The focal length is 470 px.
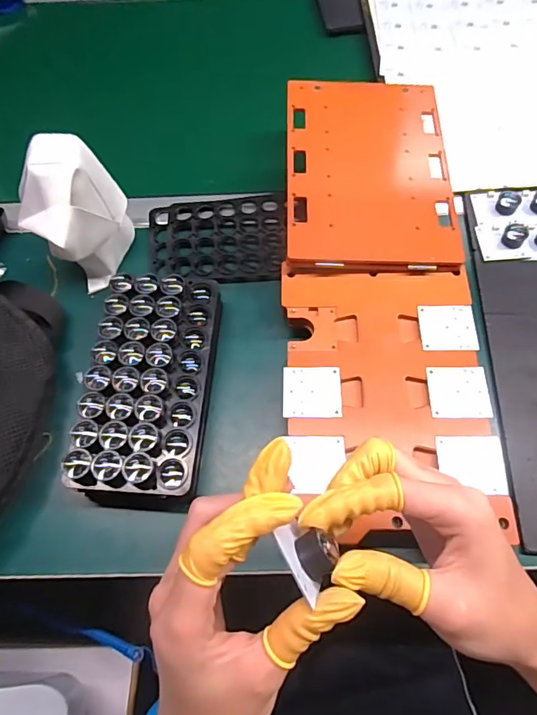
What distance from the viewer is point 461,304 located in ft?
1.386

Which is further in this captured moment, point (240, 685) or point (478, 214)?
point (478, 214)

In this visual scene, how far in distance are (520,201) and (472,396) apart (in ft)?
0.777

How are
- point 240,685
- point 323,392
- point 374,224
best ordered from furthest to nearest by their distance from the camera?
point 374,224 → point 323,392 → point 240,685

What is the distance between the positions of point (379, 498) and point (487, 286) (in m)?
0.311

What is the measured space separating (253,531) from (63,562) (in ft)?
0.929

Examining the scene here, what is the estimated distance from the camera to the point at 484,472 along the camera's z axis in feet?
1.162

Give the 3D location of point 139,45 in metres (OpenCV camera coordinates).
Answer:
(-0.204, -0.492, 0.747)

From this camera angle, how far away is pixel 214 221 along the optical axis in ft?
1.659

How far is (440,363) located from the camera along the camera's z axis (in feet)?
1.308

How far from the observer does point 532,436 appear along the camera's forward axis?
40.3cm

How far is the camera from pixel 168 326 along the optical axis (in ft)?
1.337

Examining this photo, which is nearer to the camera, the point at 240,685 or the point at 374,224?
the point at 240,685

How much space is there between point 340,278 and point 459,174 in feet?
0.707

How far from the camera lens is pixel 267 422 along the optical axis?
421mm

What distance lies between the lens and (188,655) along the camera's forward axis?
8.11 inches

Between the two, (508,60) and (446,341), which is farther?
(508,60)

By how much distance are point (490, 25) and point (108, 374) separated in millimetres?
651

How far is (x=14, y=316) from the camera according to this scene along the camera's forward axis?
0.440 meters

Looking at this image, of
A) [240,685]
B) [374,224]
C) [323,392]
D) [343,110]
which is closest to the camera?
[240,685]

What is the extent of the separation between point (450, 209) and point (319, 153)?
0.139 m

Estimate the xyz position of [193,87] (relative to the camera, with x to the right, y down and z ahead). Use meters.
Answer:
(-0.123, -0.448, 0.783)

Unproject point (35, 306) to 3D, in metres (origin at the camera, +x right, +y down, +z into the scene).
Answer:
(-0.222, -0.049, 0.452)
